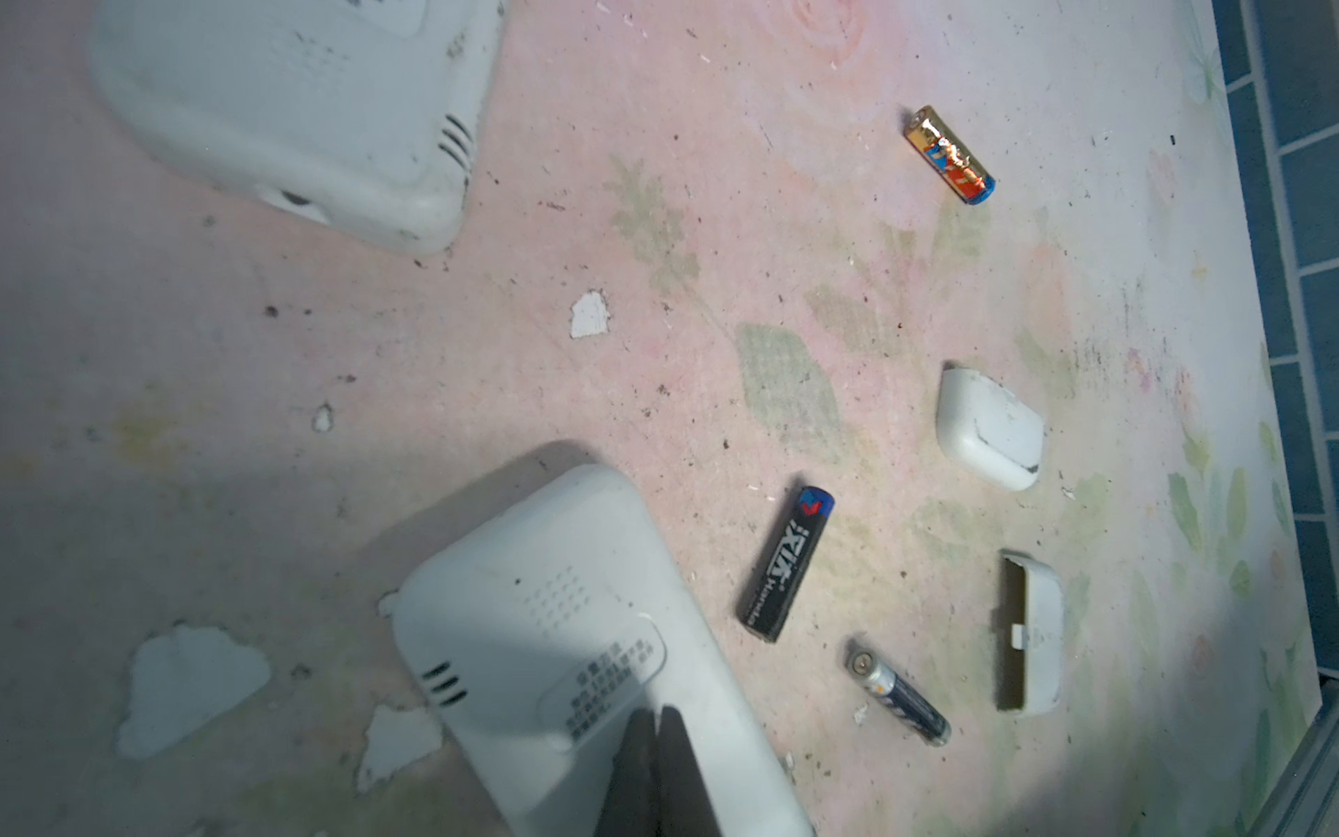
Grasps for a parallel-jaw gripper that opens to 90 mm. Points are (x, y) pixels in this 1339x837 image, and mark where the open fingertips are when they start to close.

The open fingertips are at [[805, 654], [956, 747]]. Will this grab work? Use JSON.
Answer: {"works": true}

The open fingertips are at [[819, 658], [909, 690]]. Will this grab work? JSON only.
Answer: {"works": false, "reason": "finger_hits_object"}

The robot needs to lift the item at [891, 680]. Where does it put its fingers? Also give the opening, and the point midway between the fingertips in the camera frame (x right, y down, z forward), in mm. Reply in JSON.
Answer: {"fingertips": [[870, 746], [908, 649]], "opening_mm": 31, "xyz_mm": [77, 72, 150]}

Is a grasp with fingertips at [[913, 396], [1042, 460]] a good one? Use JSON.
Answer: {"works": true}

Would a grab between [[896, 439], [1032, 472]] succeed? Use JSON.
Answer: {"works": false, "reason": "slips"}

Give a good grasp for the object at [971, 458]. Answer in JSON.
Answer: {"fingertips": [[971, 503], [991, 368]]}

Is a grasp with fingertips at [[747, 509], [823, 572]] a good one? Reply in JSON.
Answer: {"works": true}

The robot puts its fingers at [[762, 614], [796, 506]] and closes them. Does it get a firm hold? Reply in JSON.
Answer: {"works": false, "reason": "too_narrow"}

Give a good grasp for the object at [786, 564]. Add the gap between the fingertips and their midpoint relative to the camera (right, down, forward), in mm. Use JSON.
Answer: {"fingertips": [[742, 528], [814, 587]], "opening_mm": 31, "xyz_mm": [37, 27, 134]}

